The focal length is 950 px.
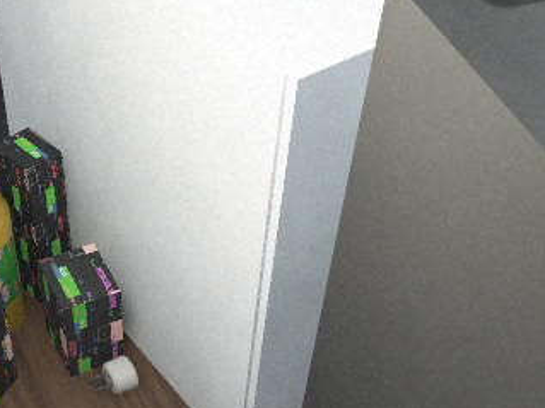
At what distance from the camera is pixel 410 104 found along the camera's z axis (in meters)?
0.42

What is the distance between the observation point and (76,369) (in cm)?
88.0

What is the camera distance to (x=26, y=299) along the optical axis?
0.95 m

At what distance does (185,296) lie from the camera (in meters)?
0.78
